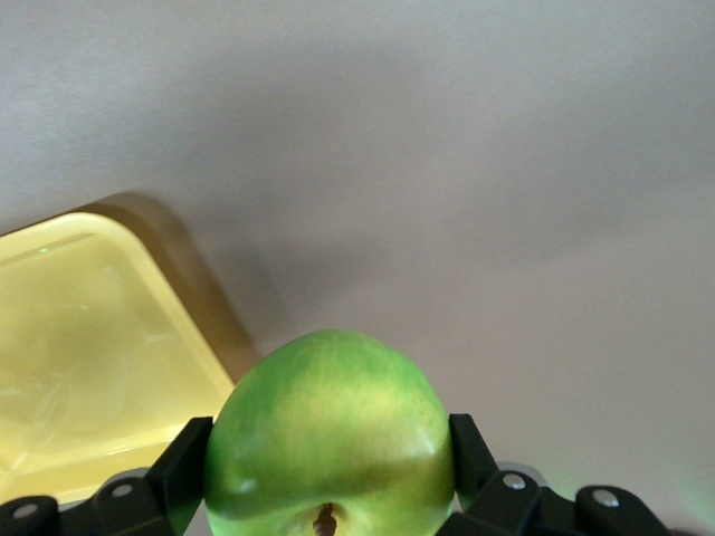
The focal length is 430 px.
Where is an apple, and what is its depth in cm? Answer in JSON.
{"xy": [330, 430], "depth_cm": 11.8}
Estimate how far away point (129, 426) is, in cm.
41.1
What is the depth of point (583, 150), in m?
0.277
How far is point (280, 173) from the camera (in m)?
0.288
